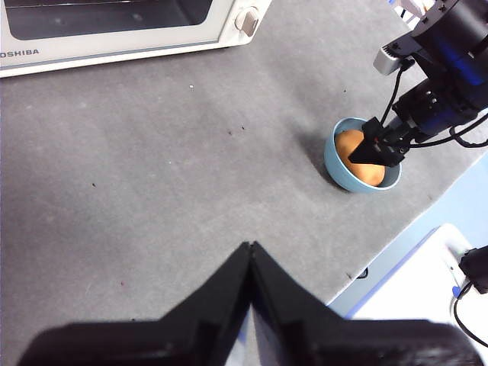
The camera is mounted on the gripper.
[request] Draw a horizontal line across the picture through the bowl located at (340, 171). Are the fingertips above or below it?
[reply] below
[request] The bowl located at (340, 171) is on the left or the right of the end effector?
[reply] right
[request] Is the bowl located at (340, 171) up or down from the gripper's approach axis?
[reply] down
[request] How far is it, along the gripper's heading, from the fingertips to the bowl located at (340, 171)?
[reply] 13.6 inches
